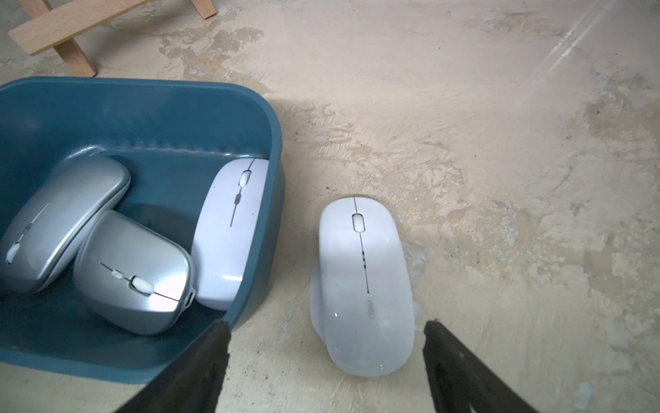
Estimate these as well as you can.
Question: Need to align with the white mouse at <232, 202>: what's my horizontal and vertical correction?
[A] left: 0.071 m, up: 0.012 m [B] right: 0.071 m, up: 0.012 m
Answer: [A] left: 0.071 m, up: 0.012 m

Question: For alignment with the grey mouse at <134, 271>, is a rightward move of the end effector required?
[A] Yes [B] No
Answer: [B] No

Question: Guess how far the grey mouse at <134, 271> is from the lens.
[A] 0.372 m [B] 0.156 m [C] 0.101 m [D] 0.241 m
Answer: [B] 0.156 m

Question: how far do I still have to push forward to be even with the white mouse at <232, 202>
[A] 0.091 m [B] 0.312 m [C] 0.169 m [D] 0.577 m
Answer: [A] 0.091 m

